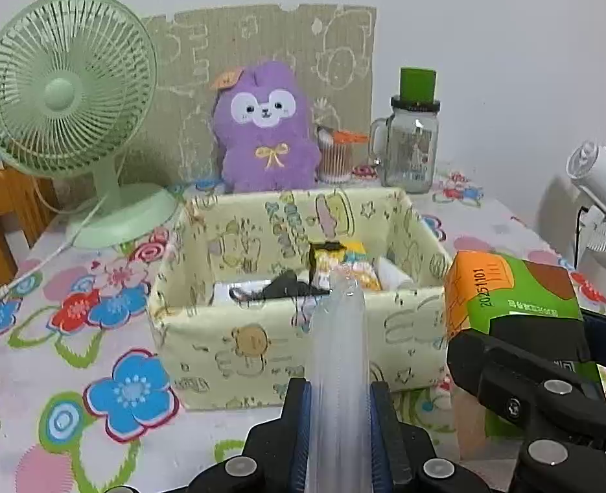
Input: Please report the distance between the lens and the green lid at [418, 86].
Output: 50.9 cm from the camera.
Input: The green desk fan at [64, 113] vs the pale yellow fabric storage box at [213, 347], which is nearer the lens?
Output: The pale yellow fabric storage box is the nearer one.
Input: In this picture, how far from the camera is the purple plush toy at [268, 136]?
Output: Roughly 52.2 cm.
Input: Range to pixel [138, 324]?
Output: Maybe 35.0 cm.
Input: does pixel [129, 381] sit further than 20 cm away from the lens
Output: yes
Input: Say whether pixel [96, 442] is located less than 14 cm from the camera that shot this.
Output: no
